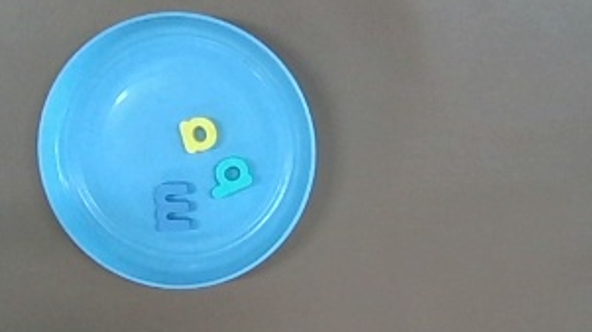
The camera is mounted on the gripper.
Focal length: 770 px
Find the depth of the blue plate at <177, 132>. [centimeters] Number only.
55.8

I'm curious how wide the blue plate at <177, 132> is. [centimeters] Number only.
19.6

